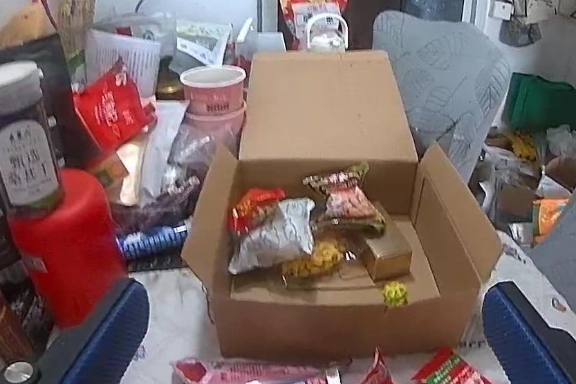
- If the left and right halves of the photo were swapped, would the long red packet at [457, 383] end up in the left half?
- Yes.
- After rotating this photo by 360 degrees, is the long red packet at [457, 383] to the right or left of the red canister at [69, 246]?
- Right.
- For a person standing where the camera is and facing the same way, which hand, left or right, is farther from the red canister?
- Right.
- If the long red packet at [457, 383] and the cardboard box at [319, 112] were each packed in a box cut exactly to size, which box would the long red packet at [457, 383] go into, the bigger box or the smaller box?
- The smaller box.
